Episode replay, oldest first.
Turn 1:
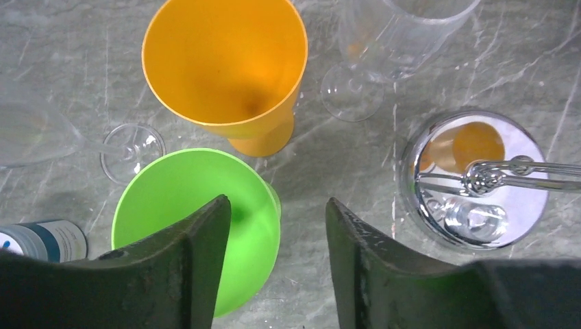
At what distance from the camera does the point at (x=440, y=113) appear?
~315 millimeters
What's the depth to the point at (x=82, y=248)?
~296 millimeters
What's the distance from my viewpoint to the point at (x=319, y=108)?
~316 millimeters
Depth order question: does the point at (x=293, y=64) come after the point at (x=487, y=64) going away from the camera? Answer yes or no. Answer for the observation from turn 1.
no
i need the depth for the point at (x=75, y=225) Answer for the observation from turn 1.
~305 millimeters
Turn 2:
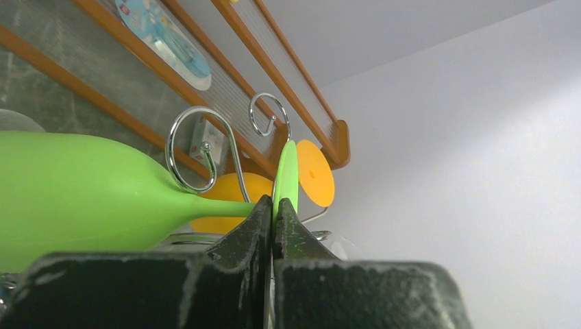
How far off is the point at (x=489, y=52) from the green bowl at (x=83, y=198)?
~861 millimeters
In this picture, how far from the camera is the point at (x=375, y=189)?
~773 millimeters
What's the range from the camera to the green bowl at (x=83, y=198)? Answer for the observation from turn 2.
~134 millimeters
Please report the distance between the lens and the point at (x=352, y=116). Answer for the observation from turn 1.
~315 millimeters
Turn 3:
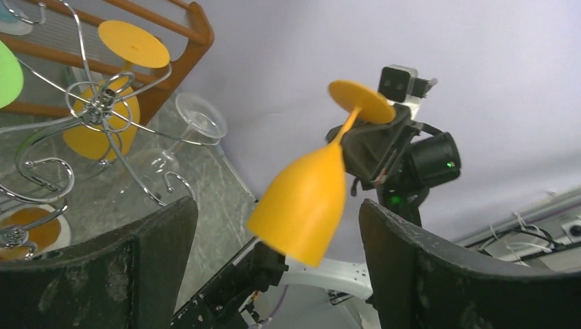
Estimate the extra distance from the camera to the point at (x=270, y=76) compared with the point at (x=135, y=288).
~720 millimeters
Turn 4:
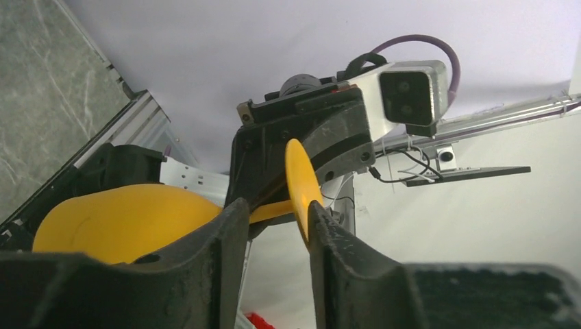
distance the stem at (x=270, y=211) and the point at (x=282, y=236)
~1187 millimeters
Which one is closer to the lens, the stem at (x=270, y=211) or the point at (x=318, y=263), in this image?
the point at (x=318, y=263)
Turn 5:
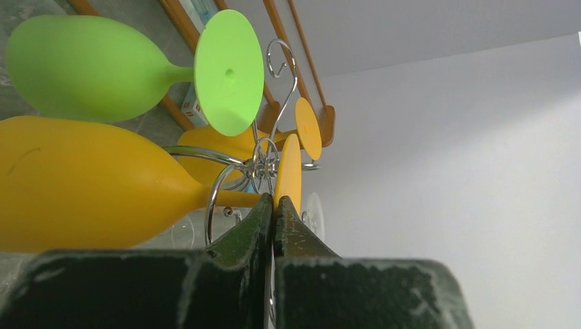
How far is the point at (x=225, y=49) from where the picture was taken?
~173 millimeters
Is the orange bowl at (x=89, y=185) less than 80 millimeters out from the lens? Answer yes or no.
no
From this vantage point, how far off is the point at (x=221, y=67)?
~173 millimeters
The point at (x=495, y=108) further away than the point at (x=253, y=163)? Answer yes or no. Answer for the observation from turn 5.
yes
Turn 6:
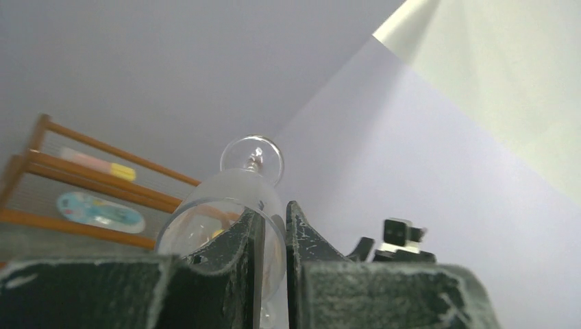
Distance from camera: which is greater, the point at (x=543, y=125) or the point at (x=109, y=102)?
the point at (x=543, y=125)
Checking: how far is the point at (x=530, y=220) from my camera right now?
~701 millimeters
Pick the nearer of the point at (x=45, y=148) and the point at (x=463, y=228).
the point at (x=45, y=148)
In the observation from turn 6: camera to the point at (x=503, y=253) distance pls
~715 millimeters
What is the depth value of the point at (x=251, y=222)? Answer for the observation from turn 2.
~105 millimeters
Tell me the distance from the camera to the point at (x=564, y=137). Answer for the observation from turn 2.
~611 millimeters
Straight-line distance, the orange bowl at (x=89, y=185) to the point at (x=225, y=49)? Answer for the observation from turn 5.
~103 millimeters
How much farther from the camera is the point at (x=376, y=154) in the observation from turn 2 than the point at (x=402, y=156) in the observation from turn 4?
113 millimeters
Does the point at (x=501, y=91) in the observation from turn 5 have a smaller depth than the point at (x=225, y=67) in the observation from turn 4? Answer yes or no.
no
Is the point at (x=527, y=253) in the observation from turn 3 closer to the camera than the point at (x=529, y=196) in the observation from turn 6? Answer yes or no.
yes
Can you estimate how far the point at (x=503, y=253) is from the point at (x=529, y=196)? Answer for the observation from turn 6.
~154 millimeters
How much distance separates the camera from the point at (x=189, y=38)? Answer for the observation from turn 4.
~591 millimeters
